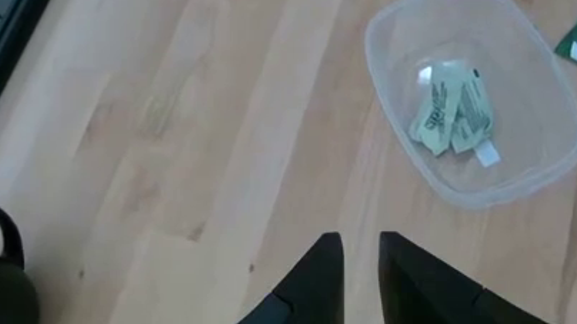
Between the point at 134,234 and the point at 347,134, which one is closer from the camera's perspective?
the point at 347,134

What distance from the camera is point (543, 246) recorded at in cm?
26.8

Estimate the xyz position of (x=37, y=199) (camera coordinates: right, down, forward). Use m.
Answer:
(-0.207, 0.031, 0.393)

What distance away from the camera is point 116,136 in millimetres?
391

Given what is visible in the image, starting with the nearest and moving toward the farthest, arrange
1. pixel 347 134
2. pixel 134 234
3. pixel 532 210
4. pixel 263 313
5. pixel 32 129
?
pixel 263 313
pixel 532 210
pixel 347 134
pixel 134 234
pixel 32 129

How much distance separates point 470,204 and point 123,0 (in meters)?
0.359

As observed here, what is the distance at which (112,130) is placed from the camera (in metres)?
0.394

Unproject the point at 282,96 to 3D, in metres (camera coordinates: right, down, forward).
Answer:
(-0.004, -0.050, 0.356)

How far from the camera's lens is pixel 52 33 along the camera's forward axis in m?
0.455

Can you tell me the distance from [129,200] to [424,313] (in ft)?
1.076

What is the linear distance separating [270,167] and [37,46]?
27.9cm

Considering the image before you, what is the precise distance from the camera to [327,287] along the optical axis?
76 mm

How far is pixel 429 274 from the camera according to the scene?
0.262 ft

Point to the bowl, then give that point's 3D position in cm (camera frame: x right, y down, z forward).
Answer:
[476, 90], at (12.9, -4.9, 30.9)

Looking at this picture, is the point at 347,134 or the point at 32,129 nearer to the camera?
the point at 347,134

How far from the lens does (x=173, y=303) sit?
327 mm

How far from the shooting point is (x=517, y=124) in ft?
0.969

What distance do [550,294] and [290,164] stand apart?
0.185 metres
